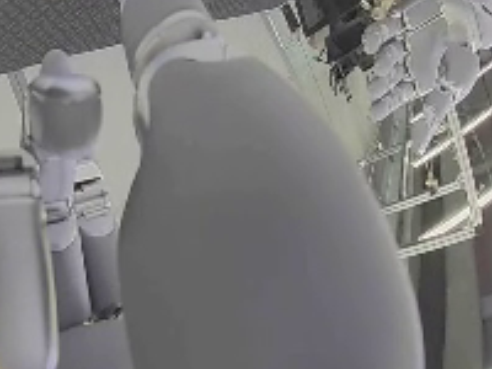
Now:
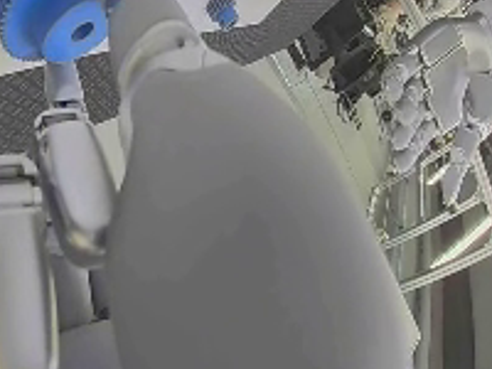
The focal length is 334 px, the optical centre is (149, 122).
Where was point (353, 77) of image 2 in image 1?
[346, 49]
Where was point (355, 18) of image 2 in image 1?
out of view
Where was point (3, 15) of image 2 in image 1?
out of view
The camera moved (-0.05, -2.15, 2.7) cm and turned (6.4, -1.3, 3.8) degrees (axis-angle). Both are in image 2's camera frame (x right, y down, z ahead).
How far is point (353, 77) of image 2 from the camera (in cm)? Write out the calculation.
In image 1: (346, 49)
Lens distortion: too large to triangulate
Depth by eye ≈ 177.6 cm
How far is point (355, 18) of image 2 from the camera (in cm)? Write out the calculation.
In image 1: out of view, so can't triangulate
Depth by eye ≈ 173.5 cm
